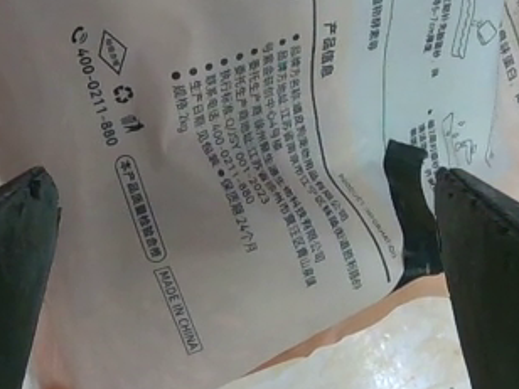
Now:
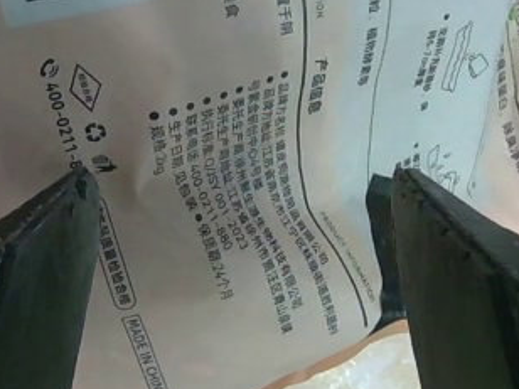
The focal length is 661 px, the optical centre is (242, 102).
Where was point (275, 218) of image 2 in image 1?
[294, 177]
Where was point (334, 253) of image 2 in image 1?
[354, 211]
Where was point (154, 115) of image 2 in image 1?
[176, 75]
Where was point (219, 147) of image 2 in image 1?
[238, 108]
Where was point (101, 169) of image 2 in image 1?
[130, 128]
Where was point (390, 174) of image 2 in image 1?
[406, 138]
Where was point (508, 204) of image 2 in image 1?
out of view
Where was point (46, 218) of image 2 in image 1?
on the gripper
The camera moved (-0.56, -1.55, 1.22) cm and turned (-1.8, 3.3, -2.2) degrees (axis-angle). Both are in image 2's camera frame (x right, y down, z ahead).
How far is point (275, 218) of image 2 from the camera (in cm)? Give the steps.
In image 1: (294, 177)
Lens distortion: small
Without the rotation = (294, 177) rotated by (1.8, -3.3, 2.2) degrees = (253, 157)
Parallax in y = 157 − 218 = -61 px
Pixels from centre = 157 − 102 = 55 px
Depth = (focal length × move down − pixels from centre × move ahead) / parallax = (661 × (-1.55) − 55 × 1.22) / (-61) = (-1024.55 − 67.1) / (-61) = -1091.65 / (-61) = 17.9 cm
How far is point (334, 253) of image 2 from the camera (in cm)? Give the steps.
In image 1: (354, 211)
Lens distortion: small
Without the rotation = (354, 211) rotated by (1.8, -3.3, 2.2) degrees = (311, 192)
Parallax in y = 192 − 253 = -61 px
Pixels from centre = 192 − 102 = 90 px
Depth = (focal length × move down − pixels from centre × move ahead) / parallax = (661 × (-1.55) − 90 × 1.22) / (-61) = (-1024.55 − 109.8) / (-61) = -1134.35 / (-61) = 18.6 cm
